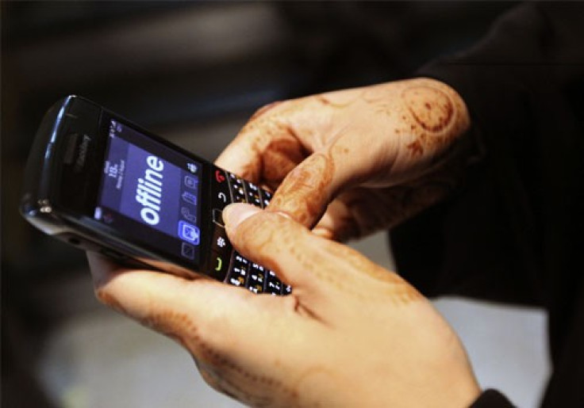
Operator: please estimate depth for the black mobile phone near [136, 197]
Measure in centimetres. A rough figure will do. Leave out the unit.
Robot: 31
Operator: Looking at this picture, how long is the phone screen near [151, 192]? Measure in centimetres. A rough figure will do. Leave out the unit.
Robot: 6
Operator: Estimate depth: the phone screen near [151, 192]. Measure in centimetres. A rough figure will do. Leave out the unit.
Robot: 31
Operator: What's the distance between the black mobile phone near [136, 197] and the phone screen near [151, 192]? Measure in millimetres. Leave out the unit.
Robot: 9
